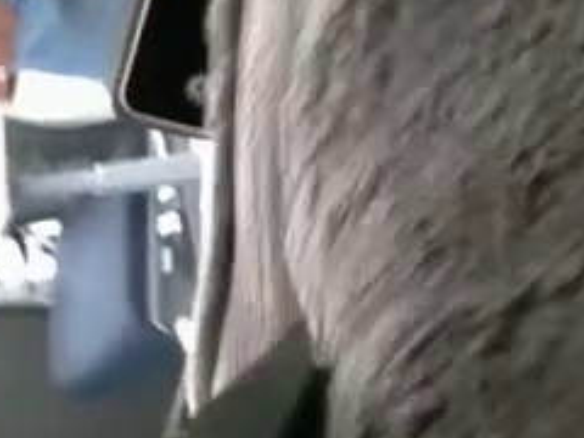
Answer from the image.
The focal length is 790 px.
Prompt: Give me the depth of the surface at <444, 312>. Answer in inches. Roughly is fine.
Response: Around 3 in

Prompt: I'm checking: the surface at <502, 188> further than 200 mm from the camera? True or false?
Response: False

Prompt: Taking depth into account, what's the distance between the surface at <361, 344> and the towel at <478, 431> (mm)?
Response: Around 14 mm

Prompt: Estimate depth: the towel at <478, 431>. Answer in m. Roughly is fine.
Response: Around 0.07 m

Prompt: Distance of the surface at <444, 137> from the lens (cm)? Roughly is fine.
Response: Around 8 cm

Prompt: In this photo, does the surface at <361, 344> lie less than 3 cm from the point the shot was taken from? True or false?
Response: False

